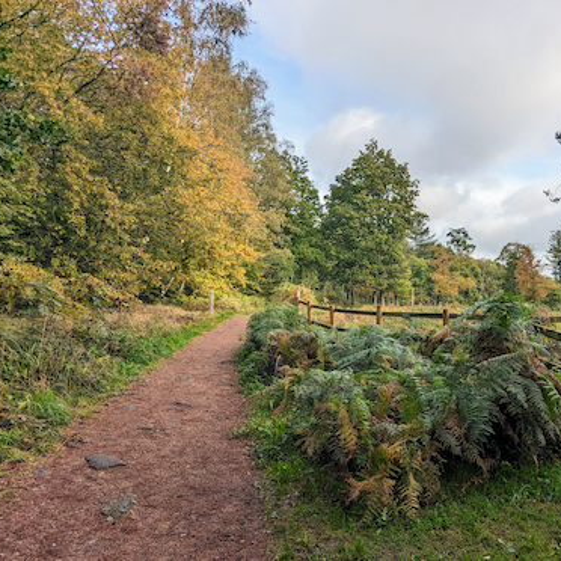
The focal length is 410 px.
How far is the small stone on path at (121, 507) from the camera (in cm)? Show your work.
Edges: (102, 514), (136, 495)
True size ≈ 34.5 cm
Size in pixels = √((136 − 102)² + (514 − 495)²) = 39 px
Depth = focal length × true size ÷ size in pixels = 410 × 34.5 ÷ 39 = 362.7 cm
